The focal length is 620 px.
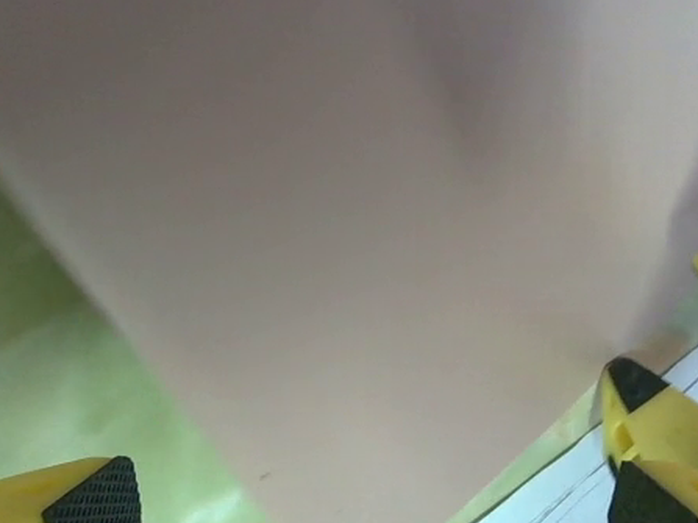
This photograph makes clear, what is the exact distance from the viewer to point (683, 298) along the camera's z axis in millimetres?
261

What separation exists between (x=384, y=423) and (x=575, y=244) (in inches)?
3.22

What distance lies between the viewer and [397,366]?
16.4 cm

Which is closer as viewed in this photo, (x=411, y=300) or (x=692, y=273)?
(x=411, y=300)

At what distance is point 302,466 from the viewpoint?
6.23 inches

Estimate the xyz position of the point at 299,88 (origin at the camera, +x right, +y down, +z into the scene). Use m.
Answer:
(-0.009, -0.032, 0.113)

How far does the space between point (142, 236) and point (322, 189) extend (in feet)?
0.121

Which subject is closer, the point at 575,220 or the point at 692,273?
the point at 575,220

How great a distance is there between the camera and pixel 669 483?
81 mm

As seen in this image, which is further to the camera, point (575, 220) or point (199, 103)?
point (575, 220)

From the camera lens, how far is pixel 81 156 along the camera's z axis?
9.7 cm

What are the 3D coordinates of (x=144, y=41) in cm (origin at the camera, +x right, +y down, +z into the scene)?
(-3.1, -3.4, 9.5)

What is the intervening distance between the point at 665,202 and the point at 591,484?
147 millimetres

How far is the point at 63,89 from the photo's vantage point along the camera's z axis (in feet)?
0.299

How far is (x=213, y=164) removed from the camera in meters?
0.110

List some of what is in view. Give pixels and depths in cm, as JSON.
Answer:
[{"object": "folder", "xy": [381, 200], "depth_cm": 13.6}]

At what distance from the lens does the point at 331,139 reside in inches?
4.80

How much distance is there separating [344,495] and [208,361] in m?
0.072
